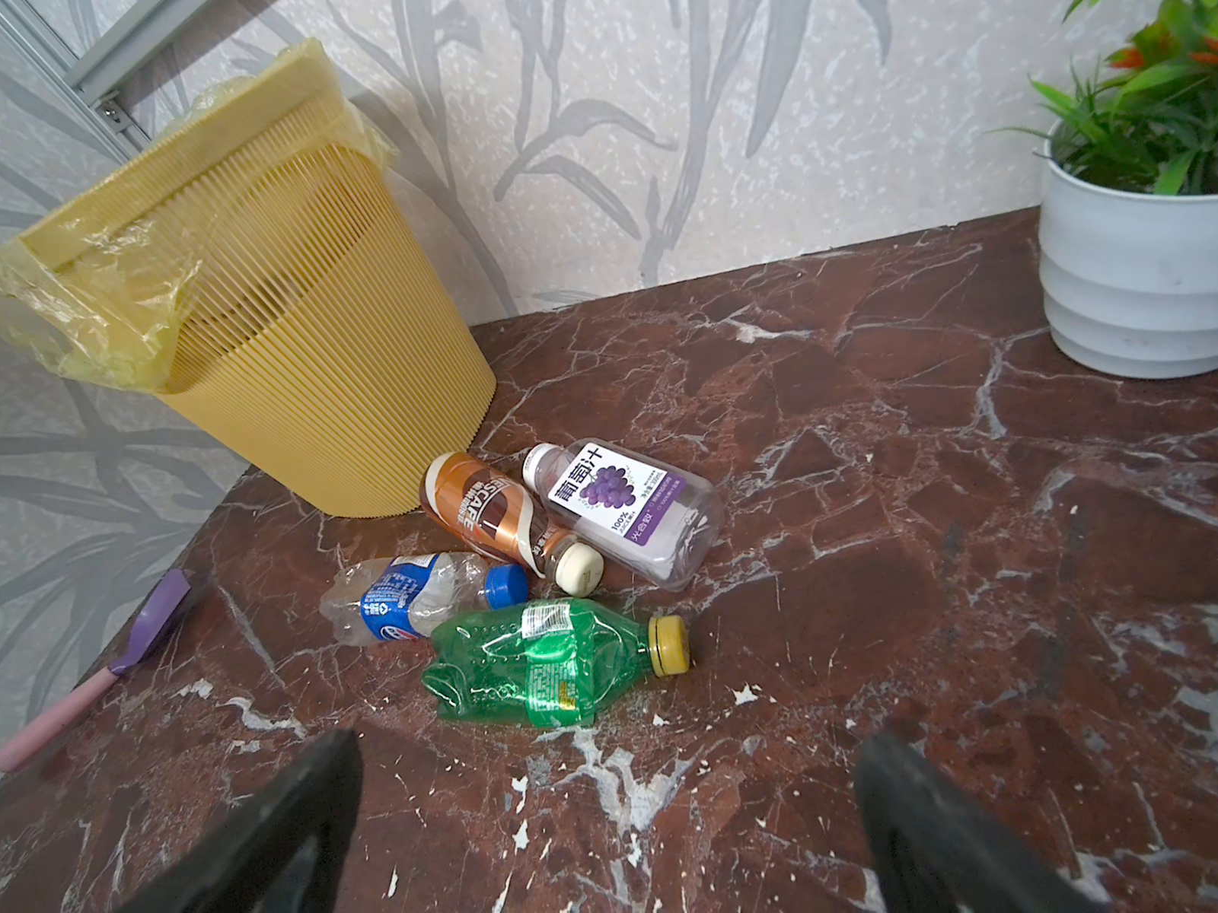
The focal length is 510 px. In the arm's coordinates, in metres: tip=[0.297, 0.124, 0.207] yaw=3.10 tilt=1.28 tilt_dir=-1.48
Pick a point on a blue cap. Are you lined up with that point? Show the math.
Blue cap: at (505, 591)
Where the gripper would land if lowered straight down: (776, 899)
Error right in the picture ≈ -0.140 m
Error up in the picture ≈ 0.160 m
Picture right, in the arm's axes = (cos(yaw), sin(yaw)) = (cos(3.10), sin(3.10)) = (-0.999, 0.042)
Picture up, in the arm's axes = (-sin(yaw), cos(yaw)) = (-0.042, -0.999)
Move = error right × picture right + error up × picture up = -0.140 × (-0.999, 0.042) + 0.160 × (-0.042, -0.999) = (0.133, -0.166) m
Goal = tip + move = (0.297, 0.124) + (0.133, -0.166) = (0.430, -0.042) m
Distance to move = √(0.133² + (-0.166)²) = 0.213 m
Lined up (within 0.02 m)? 0.213 ≥ 0.02, so no
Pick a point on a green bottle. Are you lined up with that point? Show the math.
Green bottle: at (540, 663)
Where the gripper would land if lowered straight down: (776, 899)
Error right in the picture ≈ -0.106 m
Error up in the picture ≈ 0.106 m
Picture right, in the arm's axes = (cos(yaw), sin(yaw)) = (cos(3.10), sin(3.10)) = (-0.999, 0.042)
Picture up, in the arm's axes = (-sin(yaw), cos(yaw)) = (-0.042, -0.999)
Move = error right × picture right + error up × picture up = -0.106 × (-0.999, 0.042) + 0.106 × (-0.042, -0.999) = (0.101, -0.110) m
Goal = tip + move = (0.297, 0.124) + (0.101, -0.110) = (0.398, 0.014) m
Distance to move = √(0.101² + (-0.110)²) = 0.149 m
Lined up (within 0.02 m)? 0.149 ≥ 0.02, so no
